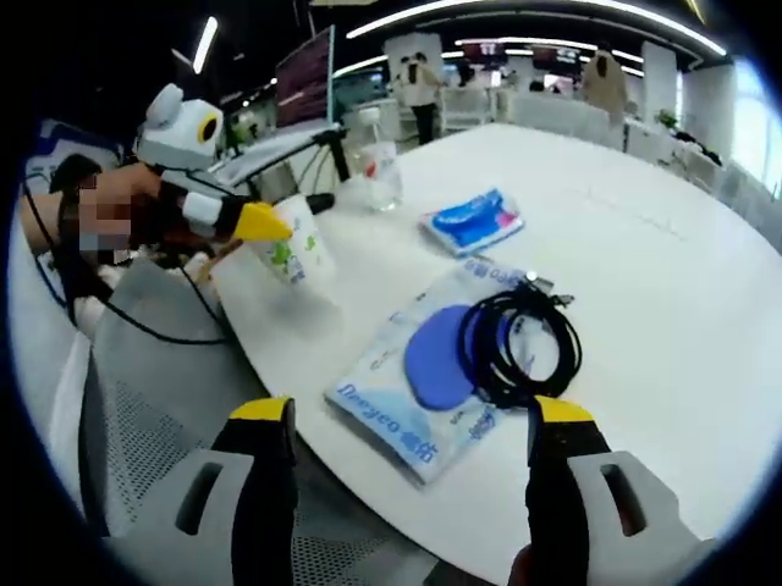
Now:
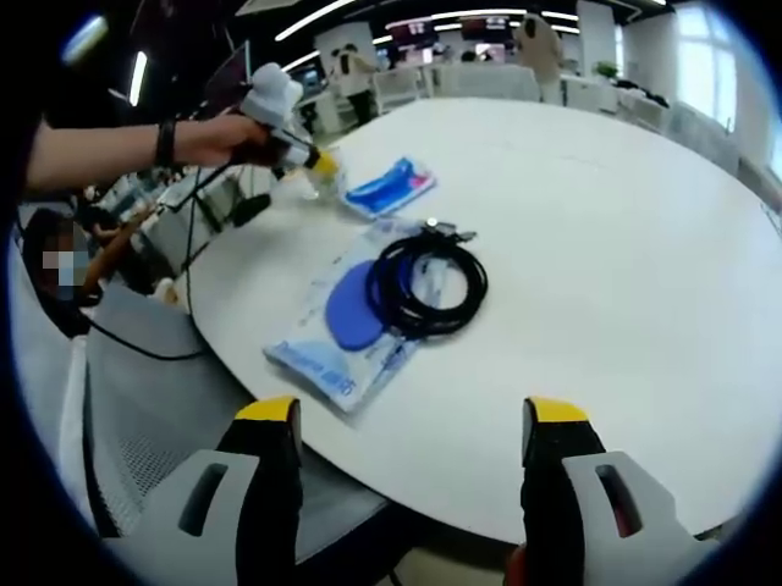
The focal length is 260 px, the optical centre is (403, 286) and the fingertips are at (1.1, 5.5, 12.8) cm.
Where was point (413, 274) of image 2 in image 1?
[510, 334]
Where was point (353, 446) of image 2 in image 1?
[424, 515]
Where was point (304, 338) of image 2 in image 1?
[376, 386]
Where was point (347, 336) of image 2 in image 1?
[430, 392]
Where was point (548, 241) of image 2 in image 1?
[631, 315]
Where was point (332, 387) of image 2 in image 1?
[411, 452]
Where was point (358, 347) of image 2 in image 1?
[442, 407]
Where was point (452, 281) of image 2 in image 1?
[545, 348]
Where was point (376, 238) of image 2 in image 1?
[467, 280]
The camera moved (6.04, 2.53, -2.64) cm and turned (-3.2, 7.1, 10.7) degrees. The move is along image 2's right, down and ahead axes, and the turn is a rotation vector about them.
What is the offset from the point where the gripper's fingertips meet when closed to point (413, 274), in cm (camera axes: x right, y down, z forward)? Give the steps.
Same point in image 1: (510, 334)
Lens distortion: too large to triangulate
Depth by eye ≈ 25.2 cm
Right of the camera = (x − centre x) × depth / focal length = (413 − 403) × 25.2 / 260 = 1.0 cm
Down from the camera = (y − centre y) × depth / focal length = (274 − 286) × 25.2 / 260 = -1.2 cm
From the fingertips = (right, down, depth) − fingertips = (1.0, -1.2, 25.2) − (1.1, 5.5, 12.8) = (-0.1, -6.7, 12.4) cm
Between the fingers? no
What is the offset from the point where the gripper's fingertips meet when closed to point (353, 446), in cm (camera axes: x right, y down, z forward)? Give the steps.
Same point in image 1: (424, 515)
Lens distortion: too large to triangulate
Depth by eye ≈ 16.5 cm
Right of the camera ≈ -3.7 cm
Down from the camera ≈ 11.9 cm
From the fingertips = (right, down, depth) − fingertips = (-3.7, 11.9, 16.5) − (1.1, 5.5, 12.8) = (-4.8, 6.4, 3.7) cm
Between the fingers? no
